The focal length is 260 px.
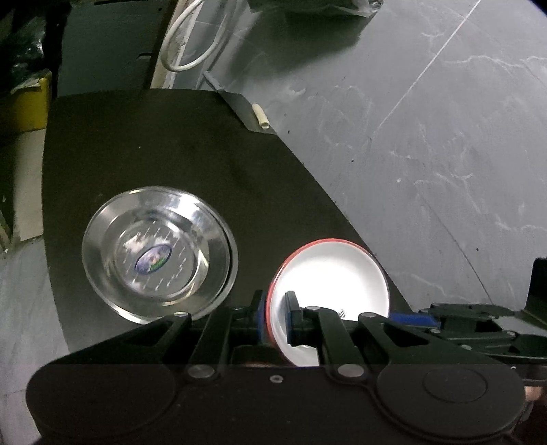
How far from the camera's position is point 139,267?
0.795 feet

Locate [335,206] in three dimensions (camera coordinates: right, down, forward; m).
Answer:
(0.122, -0.055, 0.504)

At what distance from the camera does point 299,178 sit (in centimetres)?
50.3

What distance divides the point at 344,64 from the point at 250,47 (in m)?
0.312

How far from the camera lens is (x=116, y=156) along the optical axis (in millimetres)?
318

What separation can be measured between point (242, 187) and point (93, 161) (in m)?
0.244

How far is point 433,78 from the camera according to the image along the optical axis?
29.8cm

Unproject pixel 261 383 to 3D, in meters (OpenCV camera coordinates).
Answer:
(-0.003, 0.036, 0.054)

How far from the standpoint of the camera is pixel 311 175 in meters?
0.532

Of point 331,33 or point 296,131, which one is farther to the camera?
point 296,131

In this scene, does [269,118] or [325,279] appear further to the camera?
[269,118]

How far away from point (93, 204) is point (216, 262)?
0.178m

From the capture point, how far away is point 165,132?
0.400 meters

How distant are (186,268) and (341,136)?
0.378 m

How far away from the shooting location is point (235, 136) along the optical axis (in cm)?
49.1

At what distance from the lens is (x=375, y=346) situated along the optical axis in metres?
0.074

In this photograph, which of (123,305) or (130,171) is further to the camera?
(130,171)
